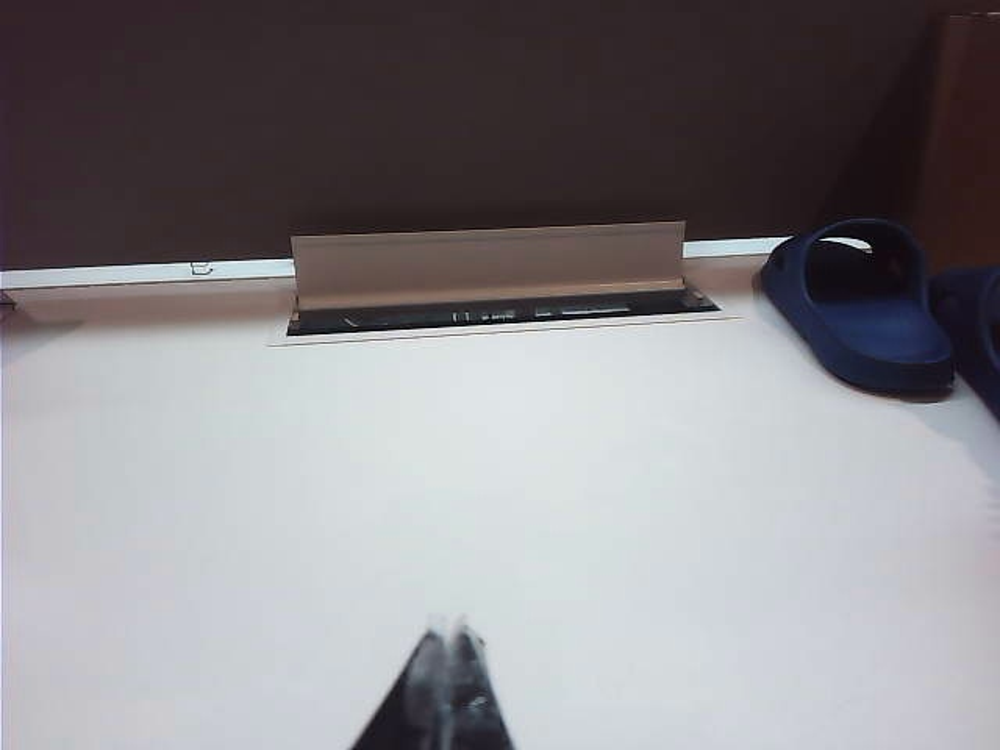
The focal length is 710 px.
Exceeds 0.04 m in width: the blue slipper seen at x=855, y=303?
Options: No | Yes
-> Yes
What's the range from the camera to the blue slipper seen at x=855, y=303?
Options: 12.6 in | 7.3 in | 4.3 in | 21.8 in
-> 21.8 in
